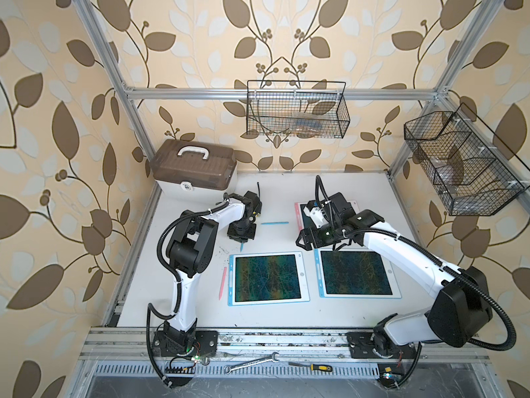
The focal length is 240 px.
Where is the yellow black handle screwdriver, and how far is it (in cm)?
(313, 367), 71.2 cm
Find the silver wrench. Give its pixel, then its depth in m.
(253, 364), 0.723 m
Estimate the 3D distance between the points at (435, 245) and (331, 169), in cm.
55.4
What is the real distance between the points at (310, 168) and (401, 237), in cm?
77.3
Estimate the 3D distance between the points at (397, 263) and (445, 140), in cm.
61.2
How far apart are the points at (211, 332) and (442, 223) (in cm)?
93.7
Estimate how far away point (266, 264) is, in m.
0.925
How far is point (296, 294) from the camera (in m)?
0.855
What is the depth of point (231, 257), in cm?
94.6
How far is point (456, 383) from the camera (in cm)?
69.8
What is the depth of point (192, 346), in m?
0.700
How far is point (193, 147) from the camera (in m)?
1.031
